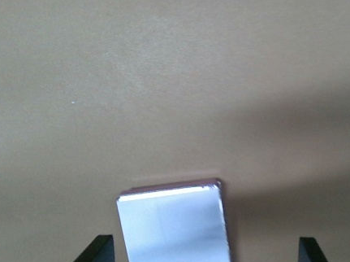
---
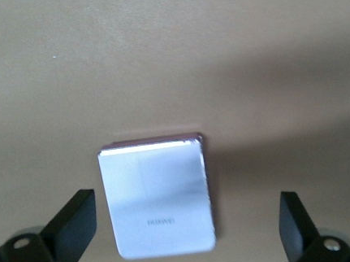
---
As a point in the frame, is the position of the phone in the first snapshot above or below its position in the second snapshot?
below
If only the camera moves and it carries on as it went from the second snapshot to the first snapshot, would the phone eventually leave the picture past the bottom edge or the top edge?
the bottom edge
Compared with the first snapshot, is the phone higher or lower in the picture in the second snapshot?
higher
